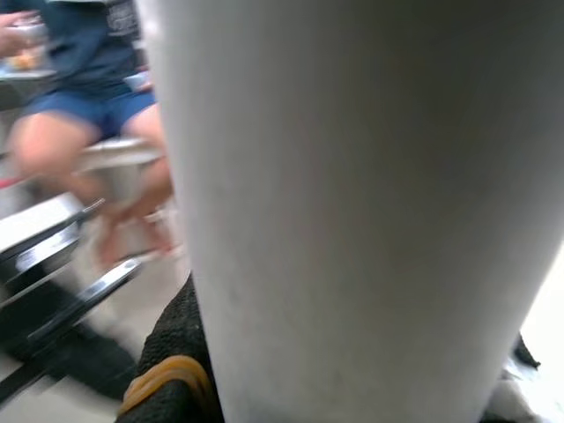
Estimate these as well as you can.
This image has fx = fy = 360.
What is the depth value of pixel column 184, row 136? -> Pixel column 184, row 136 lies at roughly 5.4 cm from the camera.
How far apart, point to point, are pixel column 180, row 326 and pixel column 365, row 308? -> Measured point to point, pixel column 180, row 326 and pixel column 365, row 308 are 3.5 cm apart.
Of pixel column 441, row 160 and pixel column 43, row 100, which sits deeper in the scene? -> Of pixel column 441, row 160 and pixel column 43, row 100, the one farther from the camera is pixel column 43, row 100.
